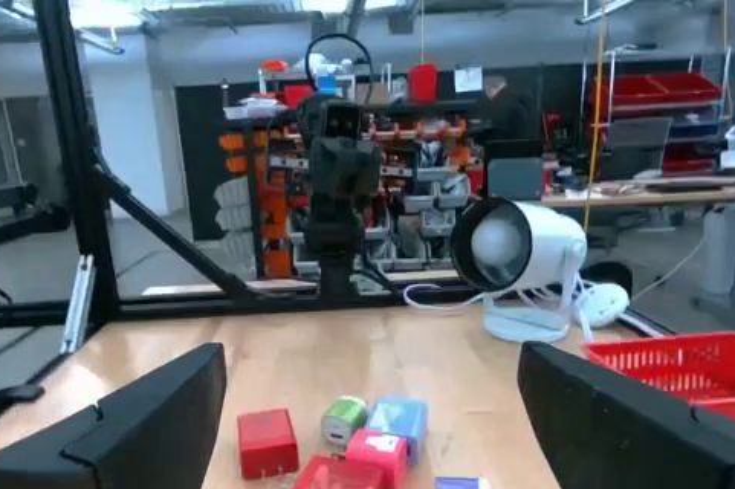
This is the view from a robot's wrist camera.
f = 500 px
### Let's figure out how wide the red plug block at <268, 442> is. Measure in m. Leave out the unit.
0.042

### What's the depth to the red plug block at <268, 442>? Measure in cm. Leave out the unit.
38.4

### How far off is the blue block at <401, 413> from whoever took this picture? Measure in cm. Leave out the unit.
40.9

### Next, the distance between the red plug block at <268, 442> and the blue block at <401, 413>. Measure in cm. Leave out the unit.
11.1

